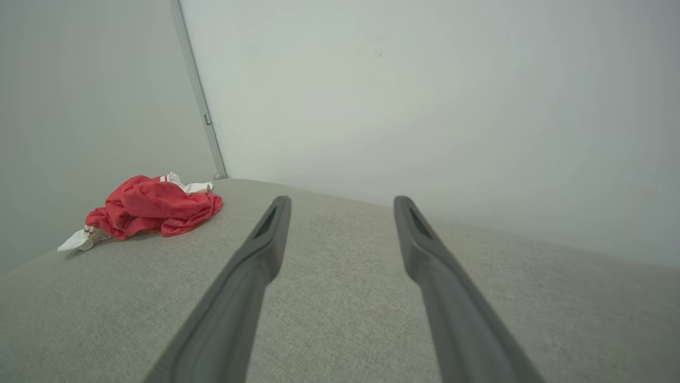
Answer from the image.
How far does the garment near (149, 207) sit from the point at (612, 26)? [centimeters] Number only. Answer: 72.3
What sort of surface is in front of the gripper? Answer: A plain grey, fabric-like surface
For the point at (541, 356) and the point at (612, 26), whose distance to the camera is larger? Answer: point at (612, 26)
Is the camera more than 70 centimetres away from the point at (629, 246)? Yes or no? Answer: no
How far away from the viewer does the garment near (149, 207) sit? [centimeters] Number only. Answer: 37.0
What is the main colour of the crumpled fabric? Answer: Red, with some white
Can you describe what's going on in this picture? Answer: A crumpled bundle of red and white cloth lies on the left, near where two plain, pale walls or panels meet. The two grey fingers of a gripper reach in from the bottom, with nothing between them. The rest of the surface looks empty.
